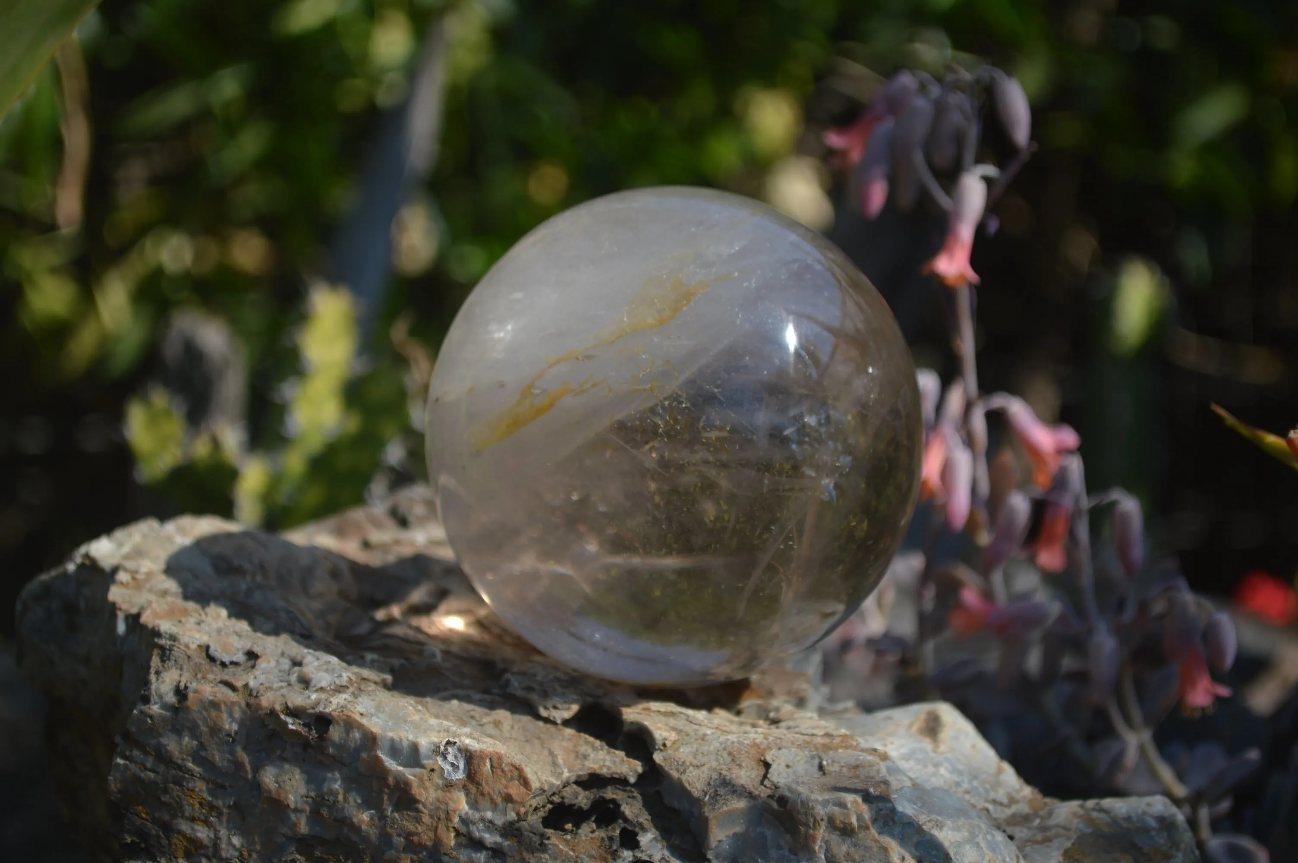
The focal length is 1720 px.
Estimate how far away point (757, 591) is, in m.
0.306
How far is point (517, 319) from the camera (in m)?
0.306
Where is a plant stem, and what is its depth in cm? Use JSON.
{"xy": [1148, 740], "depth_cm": 35.0}
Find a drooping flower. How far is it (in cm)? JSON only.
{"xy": [1189, 652], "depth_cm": 34.0}
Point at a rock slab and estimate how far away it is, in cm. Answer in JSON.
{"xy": [473, 724], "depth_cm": 30.8}
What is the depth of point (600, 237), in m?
0.311
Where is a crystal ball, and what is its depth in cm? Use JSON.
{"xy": [675, 436], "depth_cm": 29.6}
